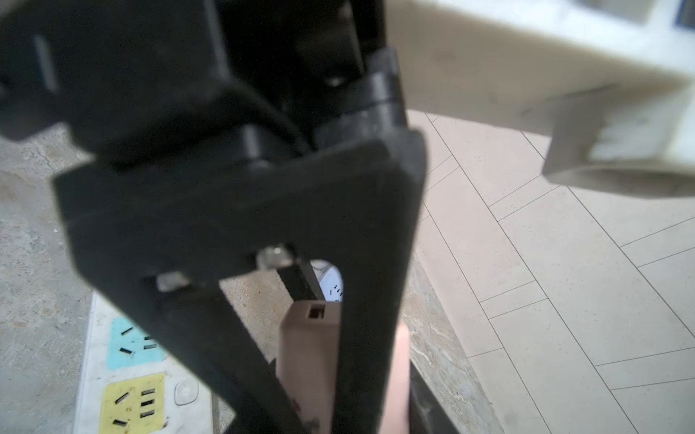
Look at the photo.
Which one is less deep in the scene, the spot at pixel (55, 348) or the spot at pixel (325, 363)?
The spot at pixel (325, 363)
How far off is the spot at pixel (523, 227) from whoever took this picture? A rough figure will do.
21 inches
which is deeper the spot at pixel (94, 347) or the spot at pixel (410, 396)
The spot at pixel (94, 347)
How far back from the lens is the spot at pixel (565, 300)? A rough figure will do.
19 inches
